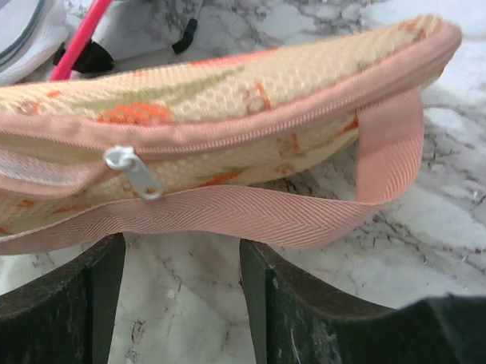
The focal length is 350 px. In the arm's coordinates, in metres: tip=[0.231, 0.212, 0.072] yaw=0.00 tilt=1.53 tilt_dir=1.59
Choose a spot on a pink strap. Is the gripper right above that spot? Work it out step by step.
Pink strap: at (253, 213)
Spot straight below the gripper: (180, 236)
Offset right in the image ≈ 0.035 m
Offset up in the image ≈ -0.007 m (as if seen from straight overhead; perspective puts the point's pixel above the landing spot)
Image right, in the arm's axes = (cos(yaw), sin(yaw)) = (cos(0.00), sin(0.00)) = (1.000, 0.000)
Image up, in the arm's axes = (-sin(yaw), cos(yaw)) = (0.000, 1.000)
Move = offset right × image right + offset up × image up = 0.035 × (1.000, 0.000) + (-0.007) × (0.000, 1.000) = (0.035, -0.007) m
Target = tip + move = (0.231, 0.212) + (0.035, -0.007) = (0.266, 0.205) m
Length of the move = √(0.035² + (-0.007)²) = 0.036 m
Lined up (within 0.02 m)? 0.036 ≥ 0.02, so no
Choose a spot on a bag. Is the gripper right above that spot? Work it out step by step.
Bag: at (55, 164)
Spot straight below the gripper: (180, 236)
Offset right in the image ≈ -0.021 m
Offset up in the image ≈ 0.003 m
Image right, in the arm's axes = (cos(yaw), sin(yaw)) = (cos(0.00), sin(0.00)) = (1.000, 0.000)
Image up, in the arm's axes = (-sin(yaw), cos(yaw)) = (0.000, 1.000)
Move = offset right × image right + offset up × image up = -0.021 × (1.000, 0.000) + 0.003 × (0.000, 1.000) = (-0.021, 0.003) m
Target = tip + move = (0.231, 0.212) + (-0.021, 0.003) = (0.210, 0.215) m
Length of the move = √((-0.021)² + 0.003²) = 0.021 m
Lined up (within 0.02 m)? 0.021 ≥ 0.02, so no
